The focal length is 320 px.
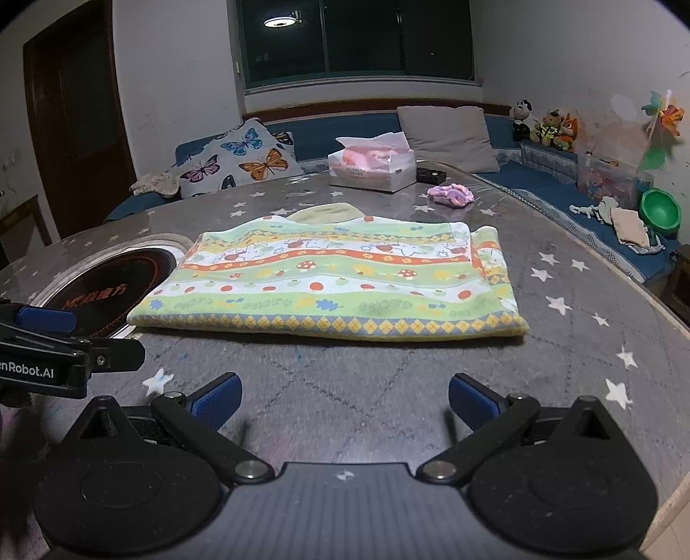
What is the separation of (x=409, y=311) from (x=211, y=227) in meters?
0.331

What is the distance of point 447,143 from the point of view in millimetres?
1678

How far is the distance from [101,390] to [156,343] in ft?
0.202

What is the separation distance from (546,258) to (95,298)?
50.6 centimetres

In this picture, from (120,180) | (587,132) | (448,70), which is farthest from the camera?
(448,70)

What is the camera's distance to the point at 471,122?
164.8 centimetres

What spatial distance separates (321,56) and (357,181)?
7.733 feet

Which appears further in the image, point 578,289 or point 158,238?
point 158,238

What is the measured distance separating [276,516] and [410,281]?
0.673ft

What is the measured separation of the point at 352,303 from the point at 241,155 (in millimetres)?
1525

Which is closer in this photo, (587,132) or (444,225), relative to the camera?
(444,225)

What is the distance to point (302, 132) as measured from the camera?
1688mm

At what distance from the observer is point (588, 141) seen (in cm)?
134.2

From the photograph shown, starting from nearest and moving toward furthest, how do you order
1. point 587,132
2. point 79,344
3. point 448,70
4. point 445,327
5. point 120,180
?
point 79,344, point 445,327, point 587,132, point 120,180, point 448,70

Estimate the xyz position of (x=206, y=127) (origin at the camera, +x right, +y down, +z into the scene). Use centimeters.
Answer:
(-86.4, -107.0, 166.1)

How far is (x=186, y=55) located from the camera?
4.412 feet

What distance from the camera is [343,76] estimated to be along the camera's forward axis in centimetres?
208.6

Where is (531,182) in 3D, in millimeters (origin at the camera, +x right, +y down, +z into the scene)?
(1057, -658, 1508)

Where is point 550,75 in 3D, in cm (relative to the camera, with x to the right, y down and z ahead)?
(137.2, -148.9, 140.2)

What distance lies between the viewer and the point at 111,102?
53.60 inches

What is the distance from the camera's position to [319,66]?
207.9 cm

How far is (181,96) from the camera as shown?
1498 mm

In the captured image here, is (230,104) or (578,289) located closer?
(578,289)
